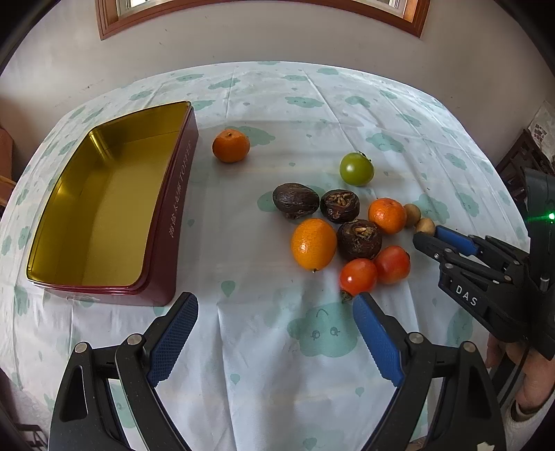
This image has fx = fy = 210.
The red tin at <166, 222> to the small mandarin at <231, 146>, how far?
about 4.2 inches
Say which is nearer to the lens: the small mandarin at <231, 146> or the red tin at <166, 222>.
the red tin
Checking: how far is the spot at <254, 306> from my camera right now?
about 6.2 inches
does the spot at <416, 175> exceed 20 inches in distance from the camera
no
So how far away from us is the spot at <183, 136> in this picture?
about 7.4 inches
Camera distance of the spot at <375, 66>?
about 28.1 inches
